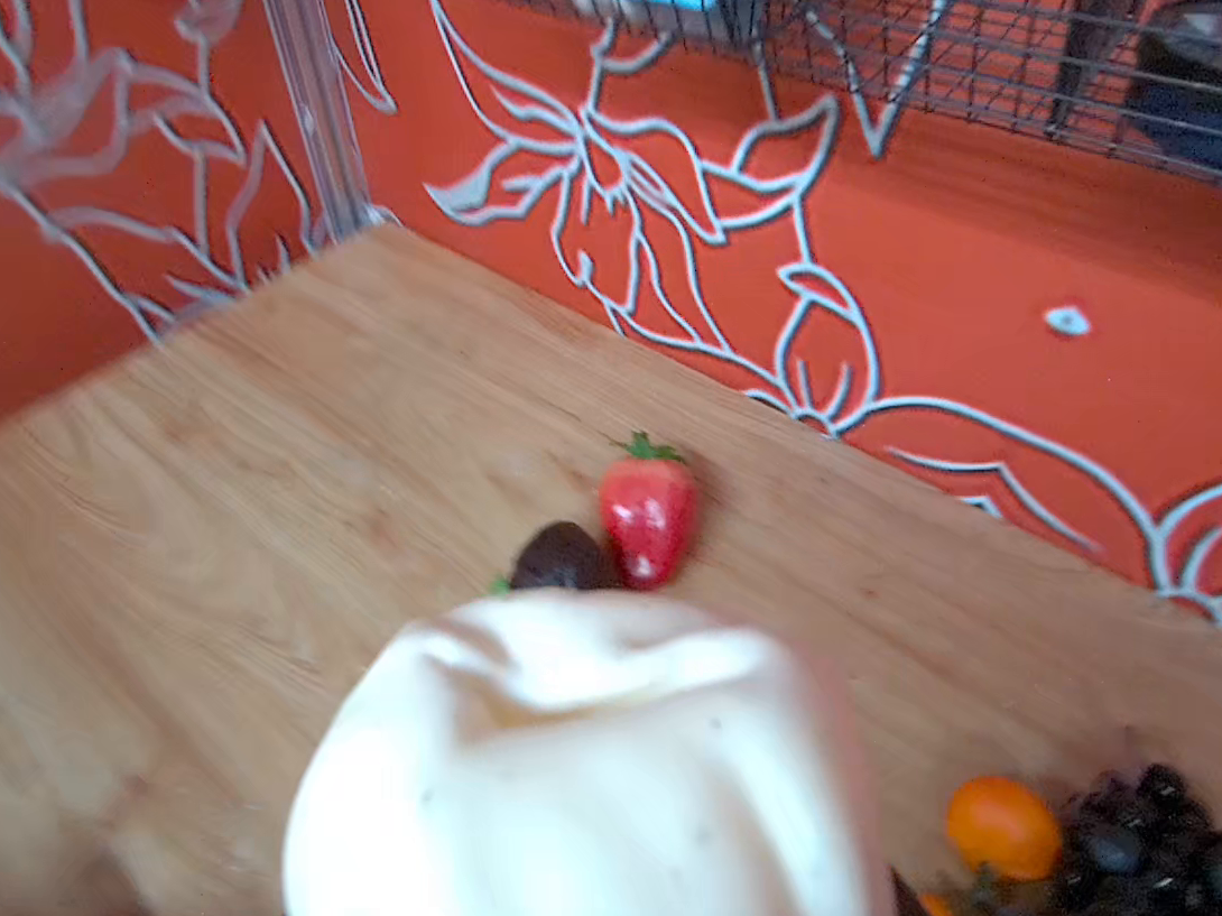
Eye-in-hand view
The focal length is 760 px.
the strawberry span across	2.1 in
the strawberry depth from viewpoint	16.9 in
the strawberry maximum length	3.0 in
